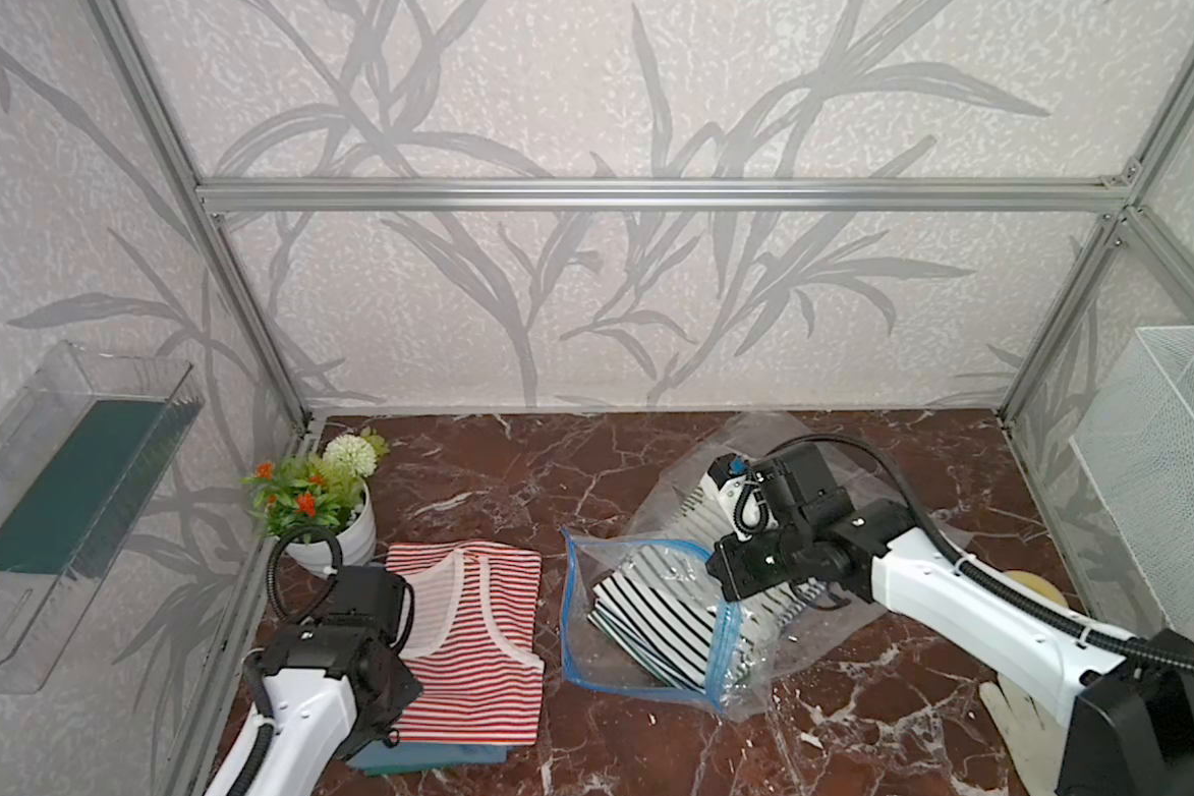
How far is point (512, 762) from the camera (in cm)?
87.0
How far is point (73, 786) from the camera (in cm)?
77.7
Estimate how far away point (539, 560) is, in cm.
103.7
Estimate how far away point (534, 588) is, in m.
1.01
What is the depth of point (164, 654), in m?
0.93
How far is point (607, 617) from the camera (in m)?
0.97
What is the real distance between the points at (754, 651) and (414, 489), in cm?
55.7
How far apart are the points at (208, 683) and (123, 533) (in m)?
0.39
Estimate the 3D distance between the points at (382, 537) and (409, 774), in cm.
34.2
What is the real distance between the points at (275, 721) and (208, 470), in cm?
63.6
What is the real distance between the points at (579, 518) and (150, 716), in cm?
58.8
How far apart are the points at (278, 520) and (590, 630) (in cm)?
41.1
